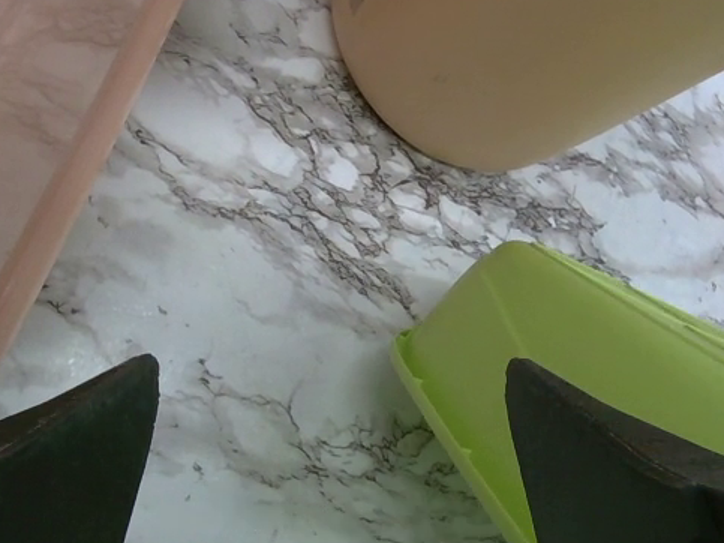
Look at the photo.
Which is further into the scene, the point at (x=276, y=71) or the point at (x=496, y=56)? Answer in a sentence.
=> The point at (x=276, y=71) sits farther back.
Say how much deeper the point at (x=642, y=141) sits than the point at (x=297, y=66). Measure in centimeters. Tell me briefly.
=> About 14.1 cm.
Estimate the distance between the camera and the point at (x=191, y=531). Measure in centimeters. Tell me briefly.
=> About 28.0 cm from the camera.
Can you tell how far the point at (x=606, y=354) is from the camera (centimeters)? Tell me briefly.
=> Somewhere near 21.6 cm.
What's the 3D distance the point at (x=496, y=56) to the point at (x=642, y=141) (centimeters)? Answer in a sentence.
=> My estimate is 28.2 cm.
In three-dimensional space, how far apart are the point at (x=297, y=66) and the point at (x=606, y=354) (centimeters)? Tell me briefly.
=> About 26.1 cm apart.
